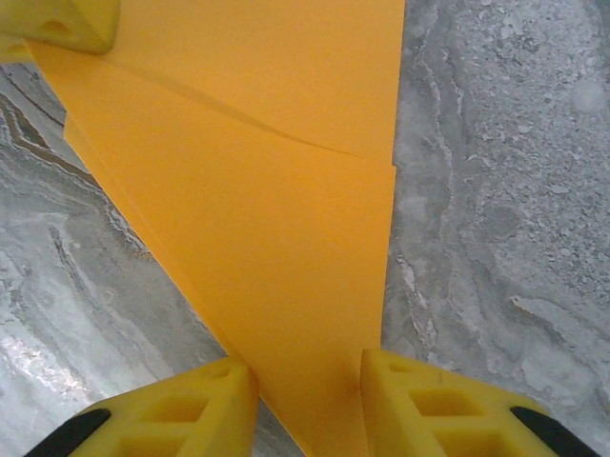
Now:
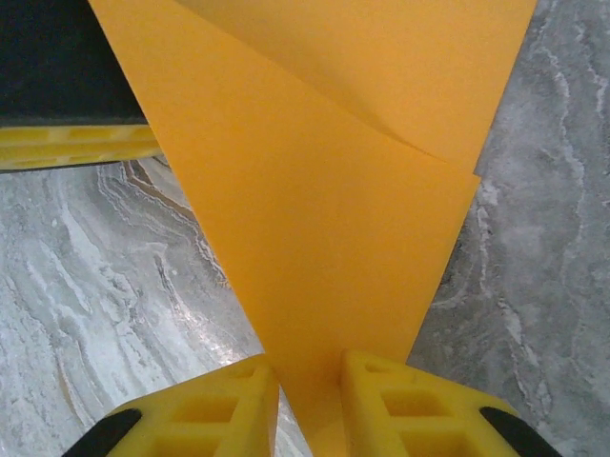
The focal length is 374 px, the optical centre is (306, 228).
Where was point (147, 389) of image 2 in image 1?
[34, 385]
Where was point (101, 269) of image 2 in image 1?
out of view
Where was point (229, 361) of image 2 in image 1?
[145, 338]
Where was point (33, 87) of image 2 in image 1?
moved
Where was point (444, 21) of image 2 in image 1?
[354, 26]
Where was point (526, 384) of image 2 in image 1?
[419, 323]
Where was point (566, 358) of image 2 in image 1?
[445, 299]
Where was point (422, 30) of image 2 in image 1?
[337, 31]
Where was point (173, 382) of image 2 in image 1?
[73, 370]
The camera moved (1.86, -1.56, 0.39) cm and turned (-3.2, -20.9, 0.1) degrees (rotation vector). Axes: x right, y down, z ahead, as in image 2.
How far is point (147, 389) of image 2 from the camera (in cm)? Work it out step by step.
Same point in image 1: (34, 385)
Lens distortion: small
With the camera's turn undone = (34, 385) rotated by (3.2, 20.9, -0.1) degrees = (208, 338)
Disparity in x = 208 - 147 = 61 px
Pixels from centre = 208 - 306 = -98 px
Depth = (focal length * move right - pixels from centre * move ahead) / disparity = (374 * 1.86 - (-98) * 0.39) / 61 = (695.64 - (-38.22)) / 61 = 733.86 / 61 = 12.0 cm
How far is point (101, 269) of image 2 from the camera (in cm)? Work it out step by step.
Same point in image 1: out of view, so can't triangulate
Depth by eye ≈ 12.7 cm
